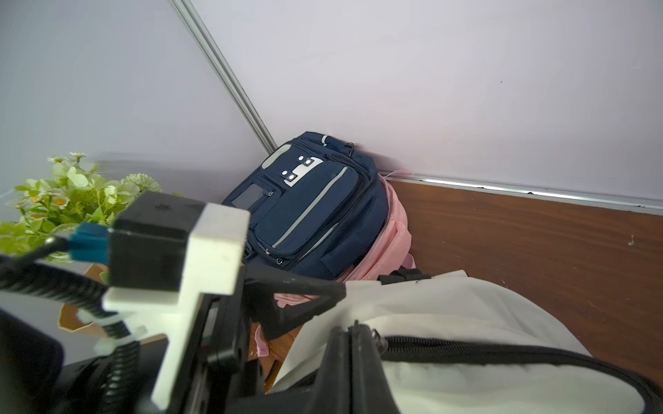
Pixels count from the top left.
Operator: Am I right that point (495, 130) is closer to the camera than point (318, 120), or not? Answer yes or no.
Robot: Yes
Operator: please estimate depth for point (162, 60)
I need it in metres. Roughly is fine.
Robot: 0.57
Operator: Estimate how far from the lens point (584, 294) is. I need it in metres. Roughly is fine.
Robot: 0.35
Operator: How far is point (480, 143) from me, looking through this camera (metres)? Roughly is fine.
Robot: 0.45
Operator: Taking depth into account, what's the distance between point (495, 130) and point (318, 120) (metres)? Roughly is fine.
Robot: 0.40
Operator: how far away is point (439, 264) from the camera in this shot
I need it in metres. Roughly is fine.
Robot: 0.46
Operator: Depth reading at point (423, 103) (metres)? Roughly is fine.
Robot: 0.45
